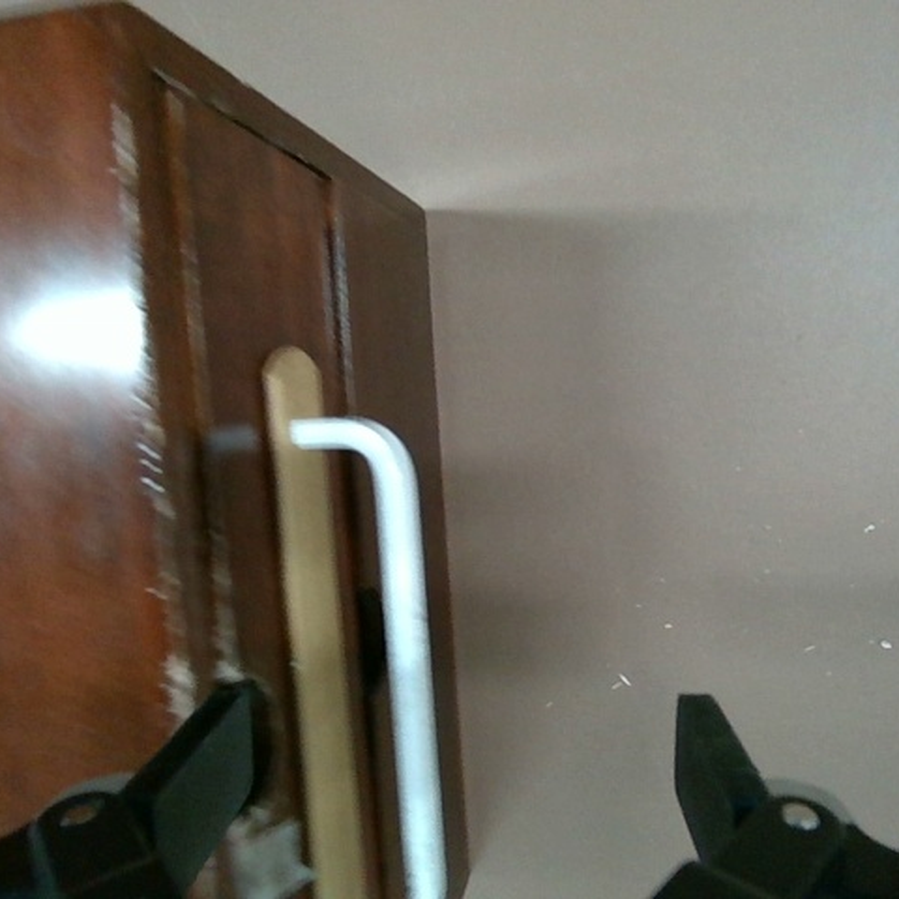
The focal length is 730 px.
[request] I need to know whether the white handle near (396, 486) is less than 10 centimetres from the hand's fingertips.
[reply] yes
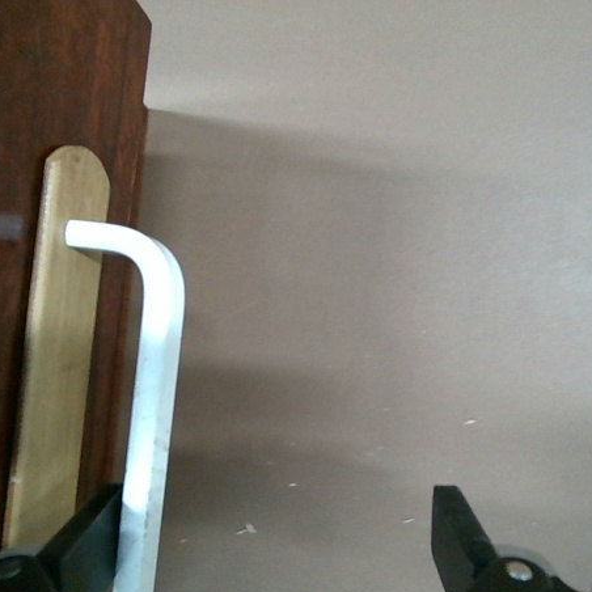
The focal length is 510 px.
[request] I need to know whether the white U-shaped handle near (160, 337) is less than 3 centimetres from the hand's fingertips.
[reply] no
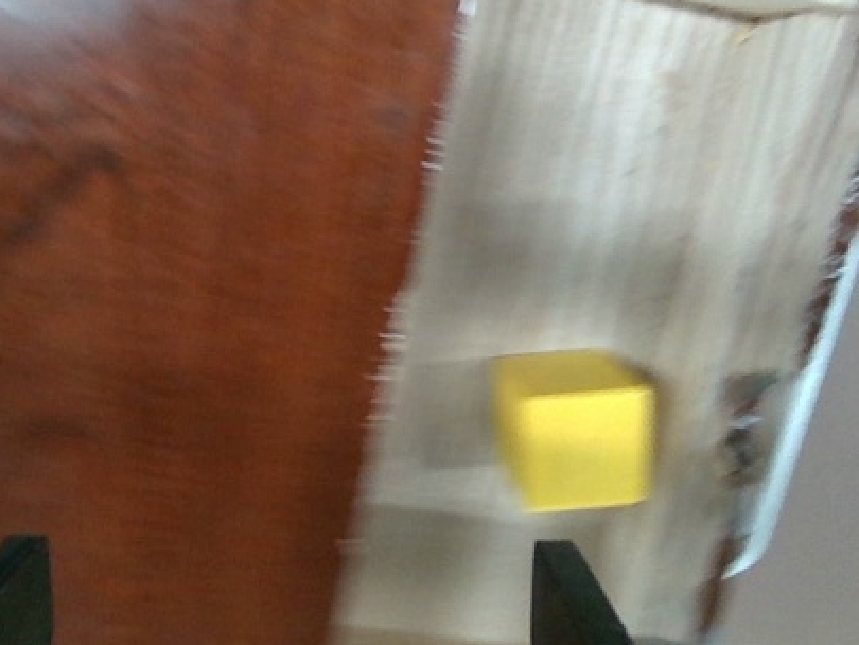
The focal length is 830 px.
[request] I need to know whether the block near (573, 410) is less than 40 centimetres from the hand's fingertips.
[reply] yes
